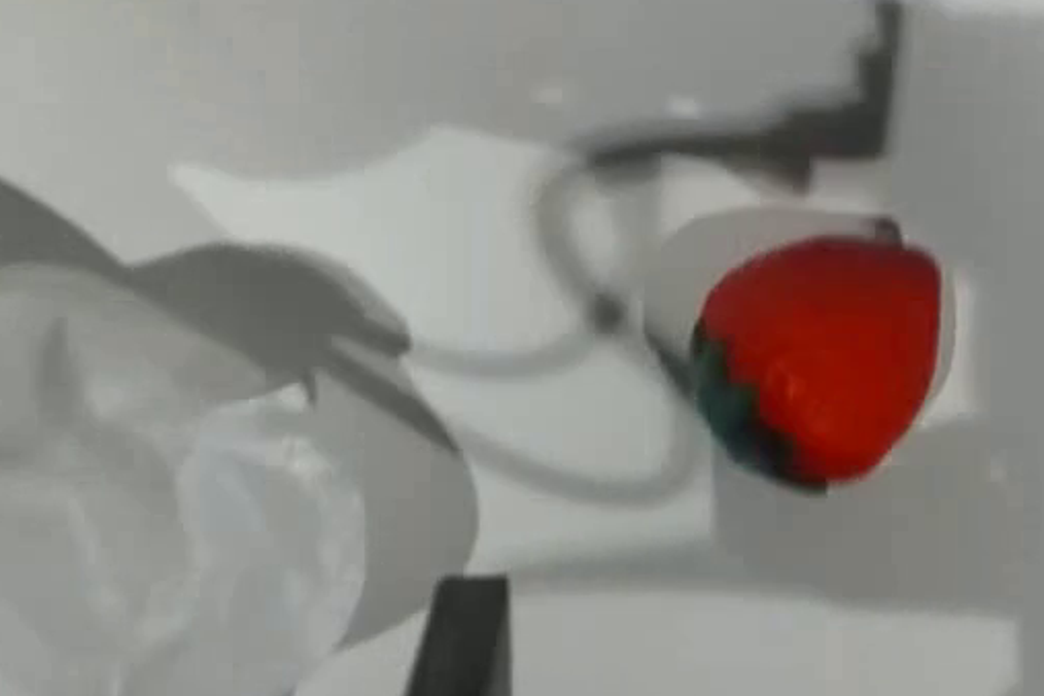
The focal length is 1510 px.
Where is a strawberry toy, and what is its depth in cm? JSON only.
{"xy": [816, 336], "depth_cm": 26.1}
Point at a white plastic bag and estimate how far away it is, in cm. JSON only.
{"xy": [75, 583], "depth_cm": 27.5}
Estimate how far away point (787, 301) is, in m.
0.267
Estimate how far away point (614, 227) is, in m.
0.295
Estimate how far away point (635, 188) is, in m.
0.291
